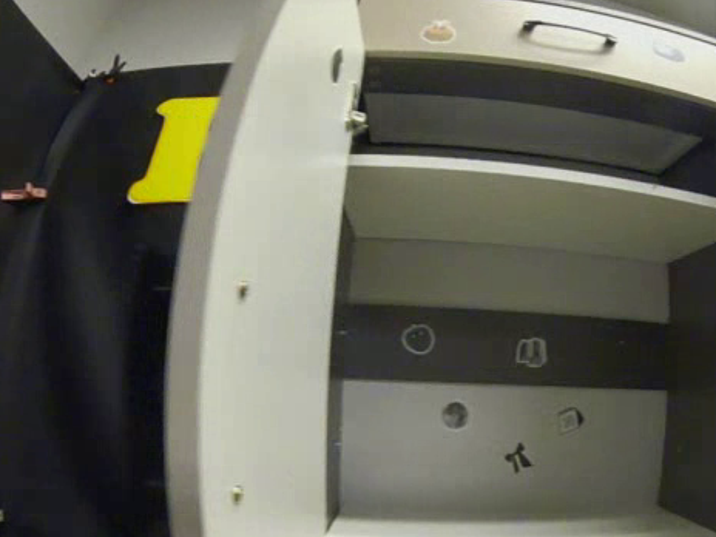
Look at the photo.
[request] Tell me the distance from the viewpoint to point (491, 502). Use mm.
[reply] Roughly 604 millimeters from the viewpoint.
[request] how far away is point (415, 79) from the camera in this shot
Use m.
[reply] It's roughly 0.58 meters from the lens.
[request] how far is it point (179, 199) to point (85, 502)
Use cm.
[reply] Close to 69 centimeters.
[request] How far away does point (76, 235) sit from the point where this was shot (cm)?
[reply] Point (76, 235) sits about 92 centimeters away.
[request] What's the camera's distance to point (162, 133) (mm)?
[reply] Looks like 996 millimeters.
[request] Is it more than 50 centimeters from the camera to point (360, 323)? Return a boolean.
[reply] True
